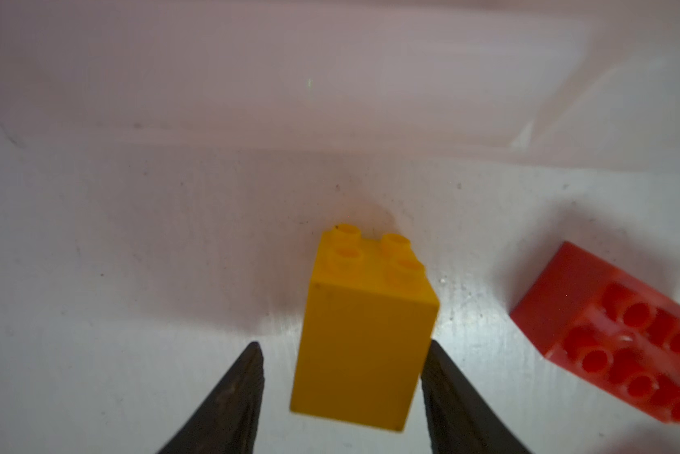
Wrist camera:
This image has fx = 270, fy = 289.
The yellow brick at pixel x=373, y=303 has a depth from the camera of 65 millimetres.
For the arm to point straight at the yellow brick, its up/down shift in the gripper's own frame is 39 millimetres up.
